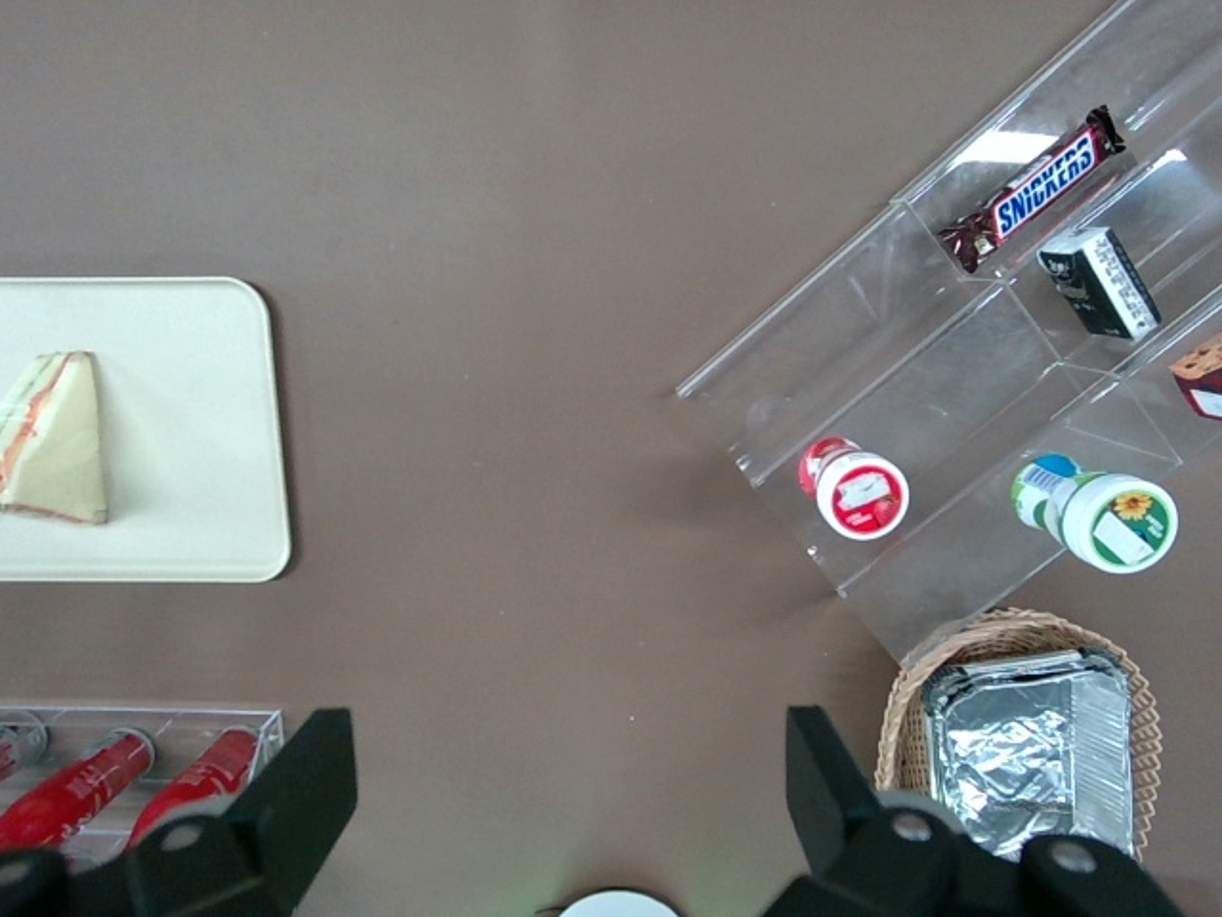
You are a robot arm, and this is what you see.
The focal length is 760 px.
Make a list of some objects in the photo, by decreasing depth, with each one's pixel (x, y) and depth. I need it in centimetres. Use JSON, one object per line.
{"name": "white tray", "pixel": [191, 436], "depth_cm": 63.6}
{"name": "wicker basket", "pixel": [902, 763], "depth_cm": 62.3}
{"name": "white plastic container", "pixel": [862, 495], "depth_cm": 42.6}

